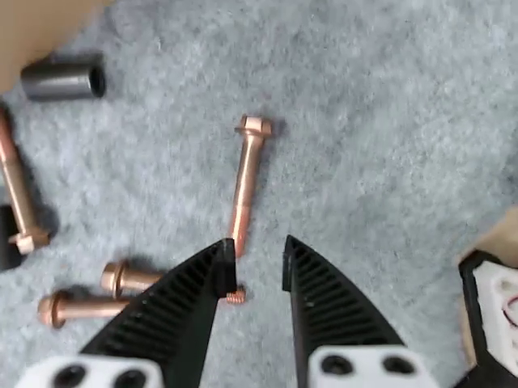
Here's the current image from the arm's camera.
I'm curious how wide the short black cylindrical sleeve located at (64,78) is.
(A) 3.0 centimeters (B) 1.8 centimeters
B

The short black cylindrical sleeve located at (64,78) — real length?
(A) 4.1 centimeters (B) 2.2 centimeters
A

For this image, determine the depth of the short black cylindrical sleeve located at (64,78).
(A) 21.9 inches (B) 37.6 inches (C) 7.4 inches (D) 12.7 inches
C

